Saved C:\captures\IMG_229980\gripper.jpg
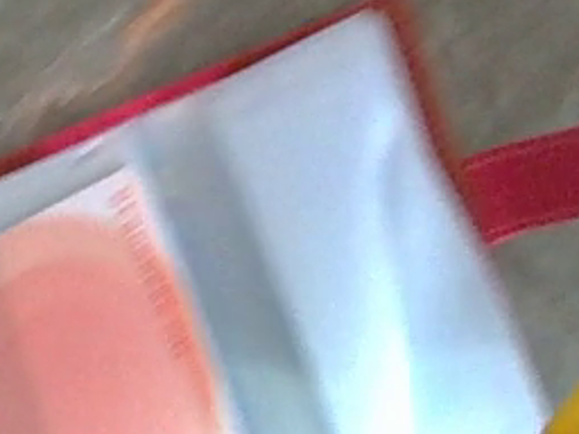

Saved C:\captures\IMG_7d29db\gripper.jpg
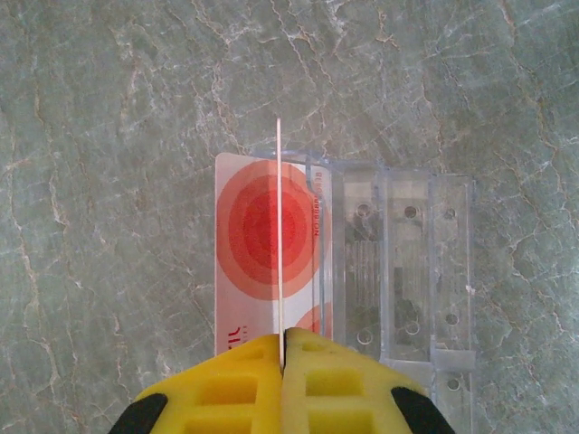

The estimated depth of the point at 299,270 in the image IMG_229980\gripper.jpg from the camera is 16.1 cm.
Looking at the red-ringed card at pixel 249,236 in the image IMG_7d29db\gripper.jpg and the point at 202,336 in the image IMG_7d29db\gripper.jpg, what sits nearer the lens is the red-ringed card at pixel 249,236 in the image IMG_7d29db\gripper.jpg.
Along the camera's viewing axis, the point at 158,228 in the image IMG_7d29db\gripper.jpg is 24.9 cm out.
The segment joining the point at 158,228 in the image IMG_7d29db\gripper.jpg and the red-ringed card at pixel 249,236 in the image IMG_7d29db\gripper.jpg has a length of 14.1 cm.
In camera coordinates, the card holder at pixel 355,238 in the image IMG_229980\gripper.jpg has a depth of 17.4 cm.
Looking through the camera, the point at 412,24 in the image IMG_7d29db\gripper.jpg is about 21.7 cm away.
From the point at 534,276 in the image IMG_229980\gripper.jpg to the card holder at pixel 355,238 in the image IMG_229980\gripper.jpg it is 8.4 cm.
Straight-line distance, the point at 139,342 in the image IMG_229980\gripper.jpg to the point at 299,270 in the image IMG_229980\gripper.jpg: 4.2 cm.
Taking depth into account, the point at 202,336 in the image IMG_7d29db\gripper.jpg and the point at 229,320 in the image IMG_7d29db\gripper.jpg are 12.9 cm apart.
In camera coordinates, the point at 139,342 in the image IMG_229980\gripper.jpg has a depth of 12.7 cm.
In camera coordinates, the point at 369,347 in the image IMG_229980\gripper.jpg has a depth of 17.2 cm.
